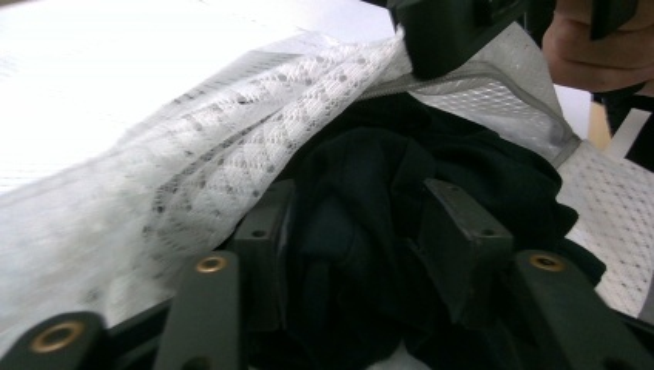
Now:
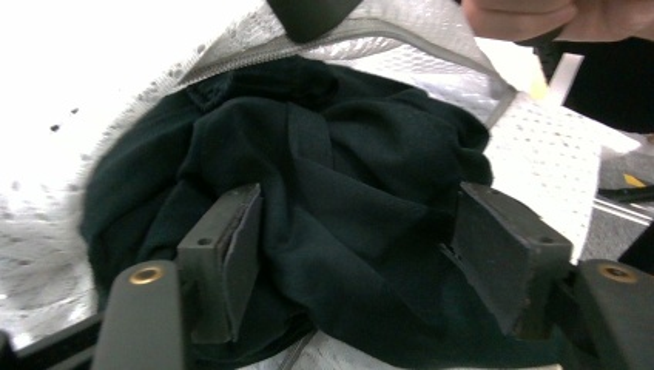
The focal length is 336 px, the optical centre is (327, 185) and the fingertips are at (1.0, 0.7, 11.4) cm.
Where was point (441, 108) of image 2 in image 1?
[517, 150]
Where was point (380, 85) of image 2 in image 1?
[457, 124]
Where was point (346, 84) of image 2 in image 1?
[431, 120]
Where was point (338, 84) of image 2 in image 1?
[431, 120]
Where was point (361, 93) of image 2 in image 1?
[443, 130]
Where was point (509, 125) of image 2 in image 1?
[572, 172]
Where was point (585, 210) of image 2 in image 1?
[648, 265]
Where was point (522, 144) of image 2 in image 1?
[584, 191]
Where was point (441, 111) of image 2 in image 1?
[518, 153]
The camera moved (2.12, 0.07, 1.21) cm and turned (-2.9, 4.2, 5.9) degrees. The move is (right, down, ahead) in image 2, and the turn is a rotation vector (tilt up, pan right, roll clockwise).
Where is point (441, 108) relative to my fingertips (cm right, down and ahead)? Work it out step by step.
Match in image 1: (517, 150)
Lens distortion: small
Corrected for the turn = (517, 150) rotated by (2.9, -4.2, -5.9) degrees = (482, 117)
Parallax in x = 482 - 441 = 41 px
Pixels from centre = 482 - 327 = 155 px
Depth = (focal length * move right - pixels from centre * move ahead) / parallax = (336 * 2.12 - 155 * 1.21) / 41 = (712.32 - 187.55) / 41 = 524.77 / 41 = 12.8 cm
Right of the camera = (x - centre x) * depth / focal length = (441 - 327) * 12.8 / 336 = 4.3 cm
Down from the camera = (y - centre y) * depth / focal length = (108 - 185) * 12.8 / 336 = -2.9 cm
From the fingertips = (right, down, depth) - fingertips = (4.3, -2.9, 12.8) - (1.0, 0.7, 11.4) = (3.3, -3.6, 1.4) cm
Between the fingers? no
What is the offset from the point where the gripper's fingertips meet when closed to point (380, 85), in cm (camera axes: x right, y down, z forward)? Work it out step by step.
Match in image 1: (457, 124)
Lens distortion: small
Corrected for the turn = (457, 124) rotated by (2.9, -4.2, -5.9) degrees = (423, 96)
Parallax in x = 423 - 380 = 43 px
Pixels from centre = 423 - 327 = 96 px
Depth = (focal length * move right - pixels from centre * move ahead) / parallax = (336 * 2.12 - 96 * 1.21) / 43 = (712.32 - 116.16) / 43 = 596.16 / 43 = 13.9 cm
Right of the camera = (x - centre x) * depth / focal length = (380 - 327) * 13.9 / 336 = 2.2 cm
Down from the camera = (y - centre y) * depth / focal length = (85 - 185) * 13.9 / 336 = -4.1 cm
From the fingertips = (right, down, depth) - fingertips = (2.2, -4.1, 13.9) - (1.0, 0.7, 11.4) = (1.2, -4.8, 2.5) cm
Between the fingers? no
